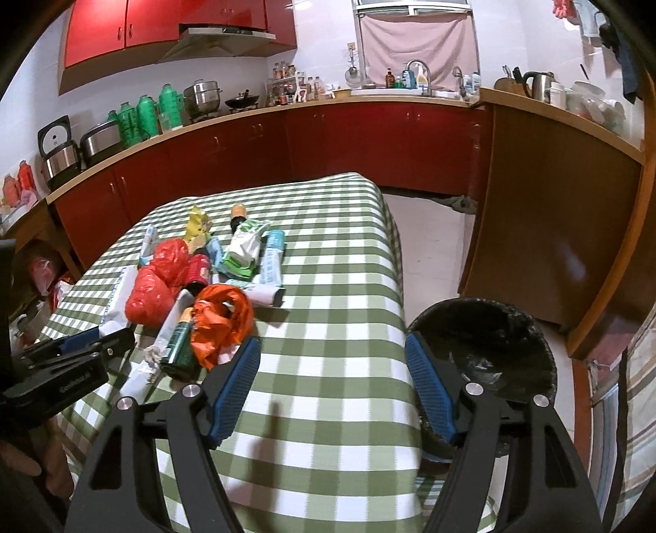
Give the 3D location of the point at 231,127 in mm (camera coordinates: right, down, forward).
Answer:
(-665, -986, 1365)

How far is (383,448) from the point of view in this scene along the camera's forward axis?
10.4cm

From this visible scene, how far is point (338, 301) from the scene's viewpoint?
0.628ft

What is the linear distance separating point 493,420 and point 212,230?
0.360 m

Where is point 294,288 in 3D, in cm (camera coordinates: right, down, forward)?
(-3.1, 1.0, 20.9)

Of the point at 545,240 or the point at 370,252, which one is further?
the point at 545,240

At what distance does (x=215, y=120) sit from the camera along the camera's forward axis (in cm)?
122.7

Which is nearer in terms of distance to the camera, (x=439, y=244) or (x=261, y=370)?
(x=261, y=370)

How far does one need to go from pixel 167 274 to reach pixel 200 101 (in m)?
1.826

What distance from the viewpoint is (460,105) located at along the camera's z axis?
1194mm

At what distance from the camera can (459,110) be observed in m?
1.221

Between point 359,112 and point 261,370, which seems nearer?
point 261,370

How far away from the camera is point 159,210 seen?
468mm

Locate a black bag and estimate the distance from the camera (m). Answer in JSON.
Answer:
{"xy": [484, 349], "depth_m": 0.324}

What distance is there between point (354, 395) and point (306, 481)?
0.057 m

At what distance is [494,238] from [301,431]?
2.503ft

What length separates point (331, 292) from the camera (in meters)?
0.201

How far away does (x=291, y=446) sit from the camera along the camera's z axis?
10.8 cm
